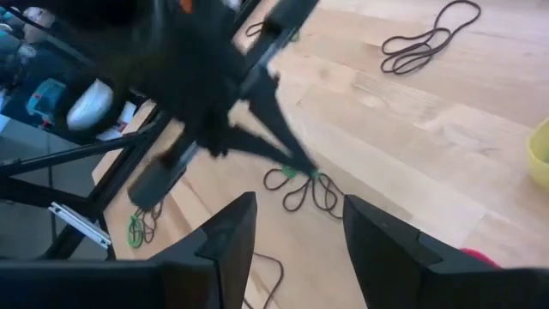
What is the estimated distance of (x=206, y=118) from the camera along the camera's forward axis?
0.611 feet

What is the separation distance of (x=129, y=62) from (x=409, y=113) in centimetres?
32.0

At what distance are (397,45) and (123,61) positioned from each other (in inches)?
14.77

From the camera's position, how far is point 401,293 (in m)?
0.067

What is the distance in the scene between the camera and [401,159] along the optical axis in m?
0.338

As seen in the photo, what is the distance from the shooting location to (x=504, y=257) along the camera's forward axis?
9.89 inches

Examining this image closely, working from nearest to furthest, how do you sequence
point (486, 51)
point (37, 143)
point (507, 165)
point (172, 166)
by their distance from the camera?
point (172, 166)
point (507, 165)
point (486, 51)
point (37, 143)

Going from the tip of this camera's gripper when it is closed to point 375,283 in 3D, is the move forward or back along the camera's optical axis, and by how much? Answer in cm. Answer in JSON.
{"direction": "back", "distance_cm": 3.0}

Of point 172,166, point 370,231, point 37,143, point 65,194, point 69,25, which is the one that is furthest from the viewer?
point 37,143

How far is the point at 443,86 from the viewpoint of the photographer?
344mm

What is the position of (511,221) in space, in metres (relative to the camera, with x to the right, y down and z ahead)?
(0.222, 0.061, 0.259)

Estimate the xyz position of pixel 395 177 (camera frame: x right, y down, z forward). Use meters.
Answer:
(0.144, 0.026, 0.333)

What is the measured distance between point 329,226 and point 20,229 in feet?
13.657

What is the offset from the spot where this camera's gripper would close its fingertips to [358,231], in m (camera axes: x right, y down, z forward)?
(0.017, 0.006, -0.019)

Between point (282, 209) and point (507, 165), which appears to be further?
point (282, 209)

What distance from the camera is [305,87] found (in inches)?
18.60

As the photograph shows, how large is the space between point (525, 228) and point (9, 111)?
2.933 m

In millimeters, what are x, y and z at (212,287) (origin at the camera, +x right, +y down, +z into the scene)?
(-12, 26, 55)

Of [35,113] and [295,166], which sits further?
[35,113]

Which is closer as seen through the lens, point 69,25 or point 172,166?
point 69,25

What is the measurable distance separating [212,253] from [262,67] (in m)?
0.157

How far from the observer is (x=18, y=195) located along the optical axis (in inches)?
21.99

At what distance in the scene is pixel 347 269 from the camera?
32.1 centimetres

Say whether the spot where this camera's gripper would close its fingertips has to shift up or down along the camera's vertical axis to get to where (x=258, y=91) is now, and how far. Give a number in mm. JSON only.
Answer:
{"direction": "up", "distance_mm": 63}

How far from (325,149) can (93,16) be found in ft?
1.041

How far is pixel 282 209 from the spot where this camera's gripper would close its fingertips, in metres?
0.299

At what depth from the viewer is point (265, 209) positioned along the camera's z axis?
0.418 m
